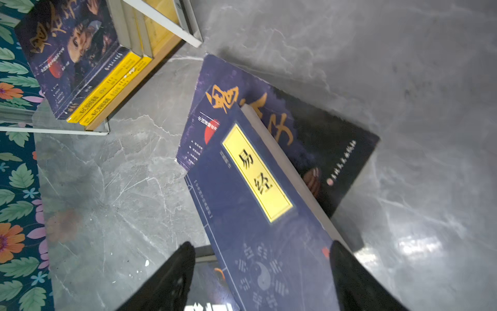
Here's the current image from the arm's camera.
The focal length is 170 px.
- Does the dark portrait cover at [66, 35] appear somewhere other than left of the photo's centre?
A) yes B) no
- B)
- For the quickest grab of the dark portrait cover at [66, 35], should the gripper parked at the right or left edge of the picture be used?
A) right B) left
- B)
